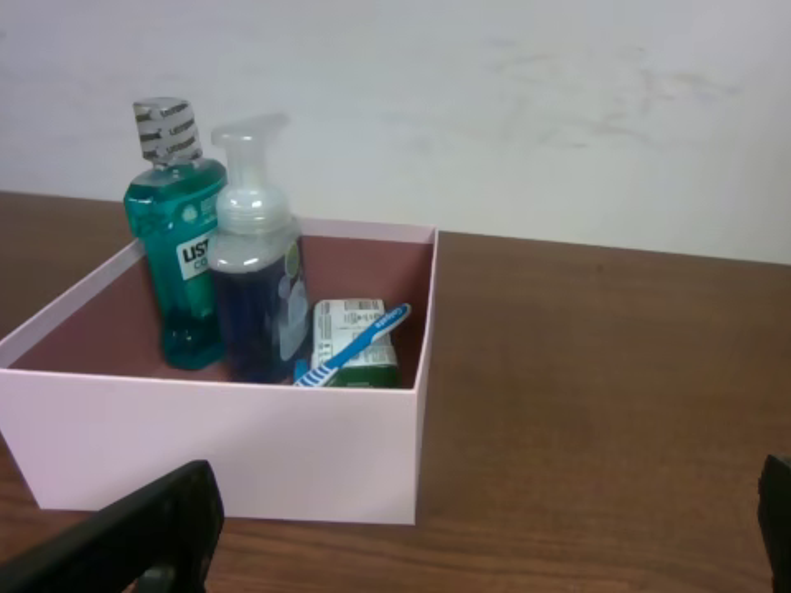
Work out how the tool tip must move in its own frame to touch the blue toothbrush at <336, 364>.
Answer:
left 92 mm / down 115 mm / forward 226 mm
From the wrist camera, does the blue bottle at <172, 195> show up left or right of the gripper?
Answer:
left
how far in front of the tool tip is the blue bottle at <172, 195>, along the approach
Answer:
around 239 mm
